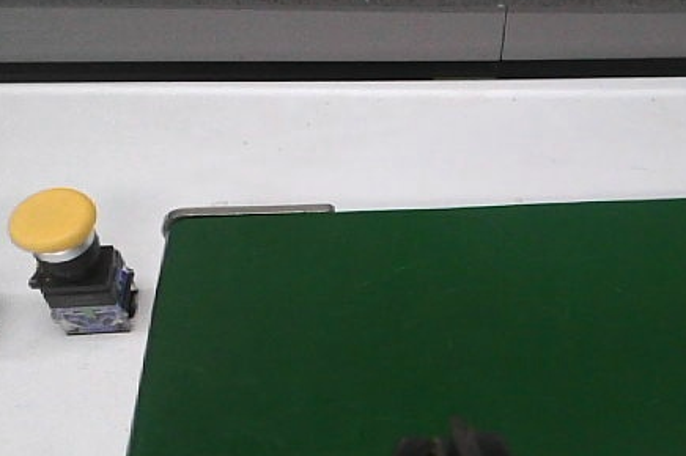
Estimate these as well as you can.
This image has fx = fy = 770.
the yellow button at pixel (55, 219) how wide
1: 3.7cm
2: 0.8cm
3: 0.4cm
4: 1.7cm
1
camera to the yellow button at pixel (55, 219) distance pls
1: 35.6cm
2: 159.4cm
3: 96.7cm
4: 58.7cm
1
